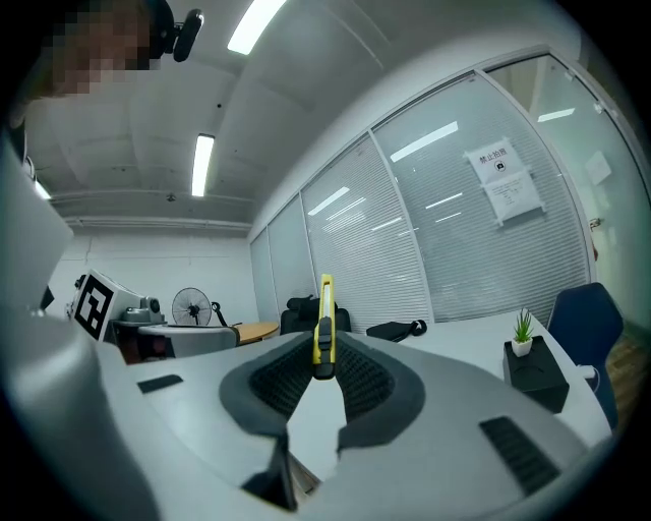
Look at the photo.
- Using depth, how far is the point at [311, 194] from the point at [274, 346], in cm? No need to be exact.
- It comes to 179 cm.
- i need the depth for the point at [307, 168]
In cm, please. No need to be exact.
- I'd say 172 cm.
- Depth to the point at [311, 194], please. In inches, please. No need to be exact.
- Around 66 in.
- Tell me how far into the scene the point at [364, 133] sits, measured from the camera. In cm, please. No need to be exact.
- The camera is 113 cm from the point at [364, 133].
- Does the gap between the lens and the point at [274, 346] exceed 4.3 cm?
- Yes
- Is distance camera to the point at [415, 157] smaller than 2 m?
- Yes
